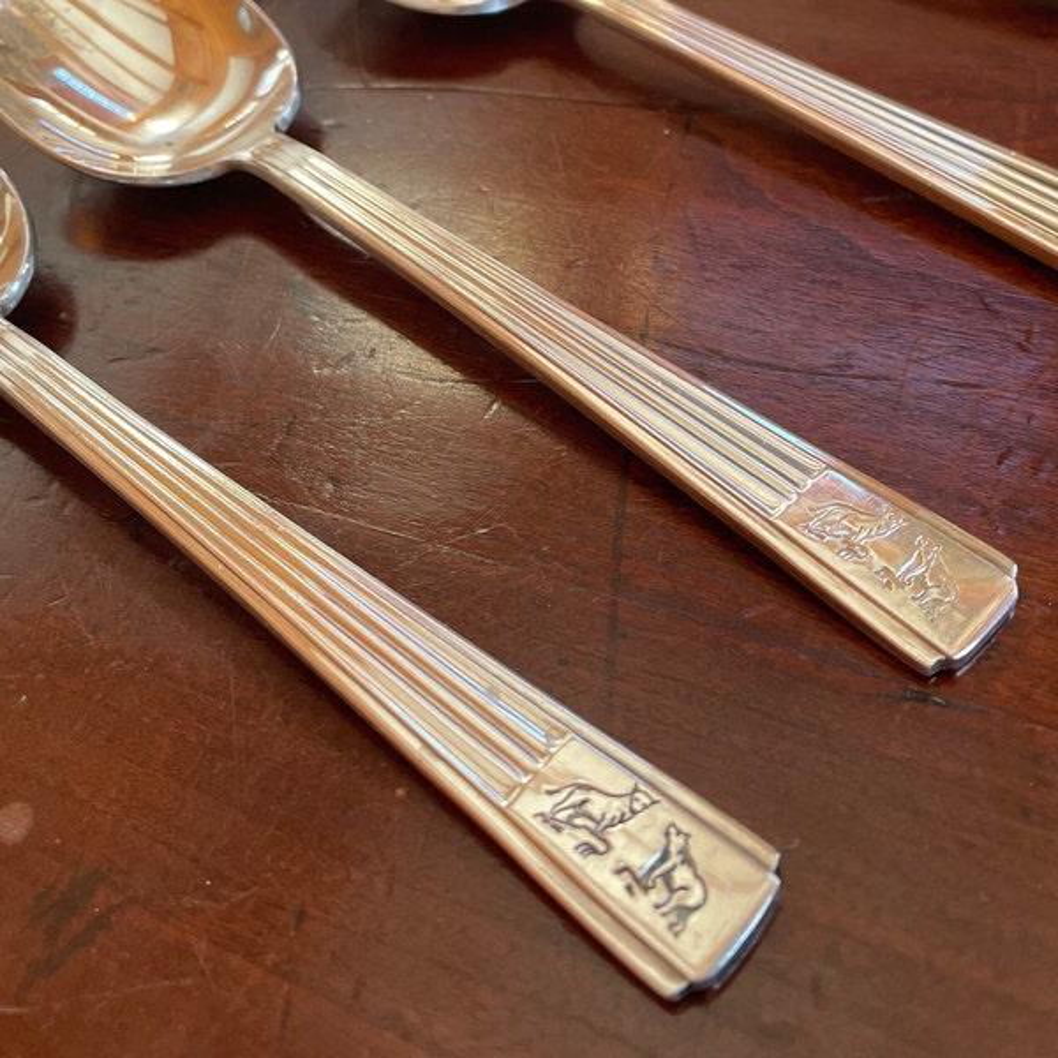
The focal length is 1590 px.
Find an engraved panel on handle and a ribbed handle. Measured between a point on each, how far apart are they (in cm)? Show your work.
Engraved panel on handle: at (649, 857), depth ≈ 10.6 cm
Ribbed handle: at (695, 432), depth ≈ 12.5 cm
Gap across the image ≈ 3.0 cm
Depth gap = 12.5 − 10.6 = 1.9 cm
Straight-line distance = √(gap across the image² + depth gap²) = √(3.0² + 1.9²) = 3.6 cm
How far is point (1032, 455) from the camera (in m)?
0.12
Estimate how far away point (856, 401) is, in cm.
12.9
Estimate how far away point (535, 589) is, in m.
0.12
